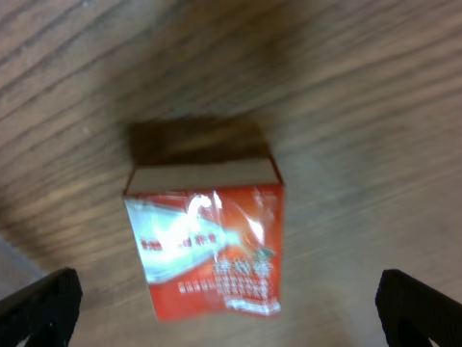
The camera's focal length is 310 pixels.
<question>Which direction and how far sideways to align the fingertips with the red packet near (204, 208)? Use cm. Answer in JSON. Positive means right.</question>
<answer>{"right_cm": -0.9}</answer>
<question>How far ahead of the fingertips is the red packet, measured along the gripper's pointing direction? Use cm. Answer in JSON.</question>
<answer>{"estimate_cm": 4.6}</answer>
